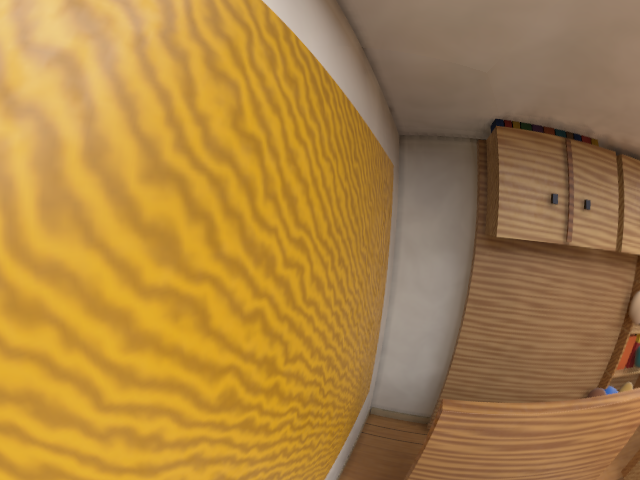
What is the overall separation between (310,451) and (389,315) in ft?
5.252

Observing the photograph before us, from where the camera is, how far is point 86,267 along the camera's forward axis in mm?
111

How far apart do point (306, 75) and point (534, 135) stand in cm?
151.7

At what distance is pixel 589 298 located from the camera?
1.058m

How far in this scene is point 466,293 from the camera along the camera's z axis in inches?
67.68

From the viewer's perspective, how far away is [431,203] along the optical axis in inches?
70.59

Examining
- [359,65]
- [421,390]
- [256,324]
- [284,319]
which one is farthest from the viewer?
[421,390]

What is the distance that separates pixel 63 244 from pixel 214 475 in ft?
1.096

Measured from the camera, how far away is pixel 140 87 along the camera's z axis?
125mm

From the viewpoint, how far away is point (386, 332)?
202.1 centimetres

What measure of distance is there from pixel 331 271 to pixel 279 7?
0.546 metres

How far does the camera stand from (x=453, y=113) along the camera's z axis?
4.098 ft

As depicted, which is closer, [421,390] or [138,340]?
[138,340]

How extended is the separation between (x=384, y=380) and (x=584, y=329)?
1917 mm

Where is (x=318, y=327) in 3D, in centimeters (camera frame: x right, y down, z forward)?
(-0.3, 18.0, 48.7)

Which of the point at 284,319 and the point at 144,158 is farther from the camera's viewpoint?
the point at 284,319

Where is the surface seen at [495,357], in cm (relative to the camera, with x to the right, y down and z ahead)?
(136.8, 91.6, 143.5)

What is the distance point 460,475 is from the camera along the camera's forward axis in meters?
0.664

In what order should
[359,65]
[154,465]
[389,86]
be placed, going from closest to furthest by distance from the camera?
[154,465] < [359,65] < [389,86]

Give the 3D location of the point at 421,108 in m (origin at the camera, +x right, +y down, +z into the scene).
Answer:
(0.621, -0.804, 1.278)

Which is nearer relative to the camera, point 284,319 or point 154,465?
point 154,465

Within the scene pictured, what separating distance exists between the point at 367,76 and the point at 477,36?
48.7 centimetres

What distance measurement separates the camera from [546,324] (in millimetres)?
1246
